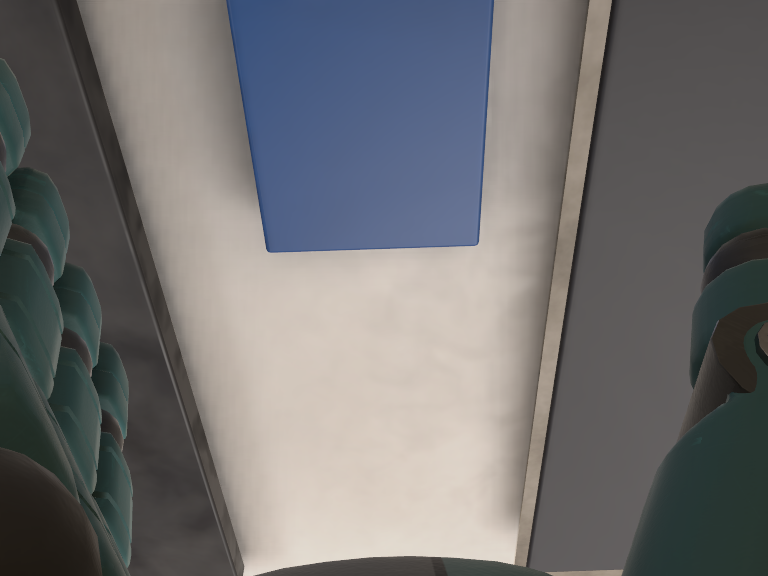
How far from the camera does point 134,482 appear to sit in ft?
1.231

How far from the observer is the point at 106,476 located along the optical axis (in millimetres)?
156

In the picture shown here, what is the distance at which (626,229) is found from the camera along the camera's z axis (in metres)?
0.276

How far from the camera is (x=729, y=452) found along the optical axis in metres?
0.096

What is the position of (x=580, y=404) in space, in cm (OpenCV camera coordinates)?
(10.1, 6.0, 33.7)

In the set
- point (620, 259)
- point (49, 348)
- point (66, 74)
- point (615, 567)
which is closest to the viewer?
point (49, 348)

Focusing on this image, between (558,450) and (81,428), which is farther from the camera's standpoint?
(558,450)

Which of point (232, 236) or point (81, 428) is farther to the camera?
point (232, 236)

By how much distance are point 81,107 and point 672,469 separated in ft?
0.769

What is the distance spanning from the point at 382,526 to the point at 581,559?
0.425ft

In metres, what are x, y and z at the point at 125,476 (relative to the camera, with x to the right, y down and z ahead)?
(-0.067, 0.049, 0.170)

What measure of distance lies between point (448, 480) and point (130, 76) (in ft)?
0.959

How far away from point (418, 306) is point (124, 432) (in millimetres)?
174

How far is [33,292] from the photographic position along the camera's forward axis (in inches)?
4.98

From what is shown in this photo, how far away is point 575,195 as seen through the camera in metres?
1.146

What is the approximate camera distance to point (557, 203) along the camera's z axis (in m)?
0.299

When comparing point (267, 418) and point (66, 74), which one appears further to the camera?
point (267, 418)

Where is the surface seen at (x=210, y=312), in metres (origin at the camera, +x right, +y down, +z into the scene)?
(-0.088, 0.012, 0.333)

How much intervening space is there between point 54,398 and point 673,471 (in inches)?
4.64

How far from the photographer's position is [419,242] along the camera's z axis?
275mm

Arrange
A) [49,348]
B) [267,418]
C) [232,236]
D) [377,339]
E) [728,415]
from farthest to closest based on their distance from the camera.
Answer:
[267,418] → [377,339] → [232,236] → [49,348] → [728,415]

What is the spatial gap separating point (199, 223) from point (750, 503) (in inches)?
10.24

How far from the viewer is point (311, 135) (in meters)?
0.246
